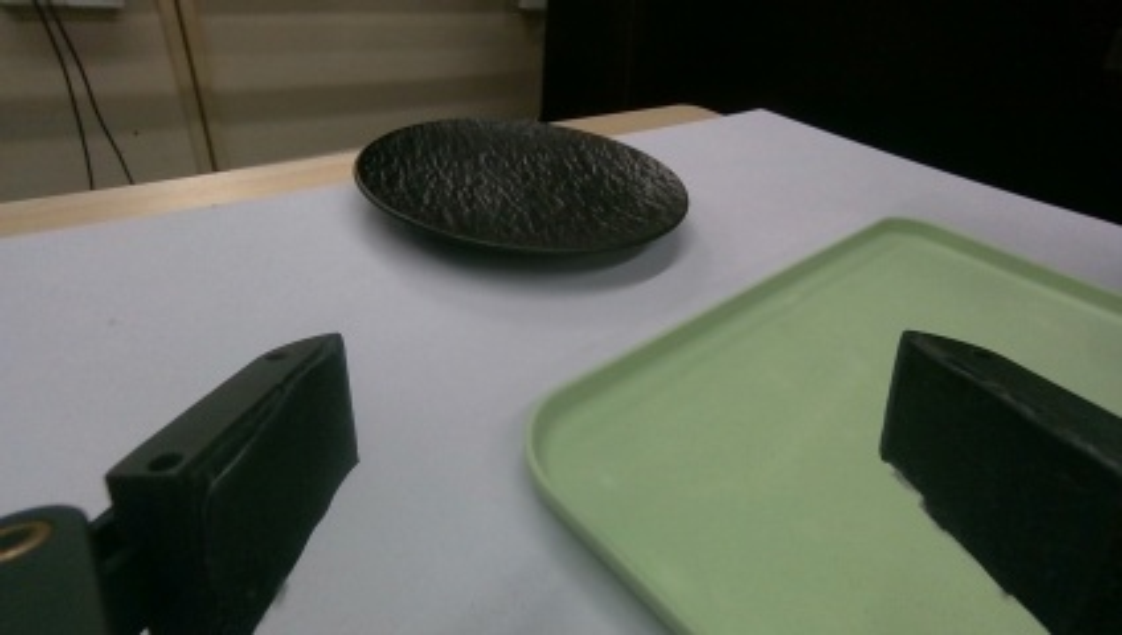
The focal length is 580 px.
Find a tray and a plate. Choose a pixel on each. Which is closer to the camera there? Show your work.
Tray: at (710, 472), depth ≈ 20.8 cm
Plate: at (517, 186), depth ≈ 38.3 cm
Compare the depths: 20.8 < 38.3
Closer to the camera: tray
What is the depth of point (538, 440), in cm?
20.1
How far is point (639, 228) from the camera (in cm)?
33.5
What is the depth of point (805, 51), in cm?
119.1
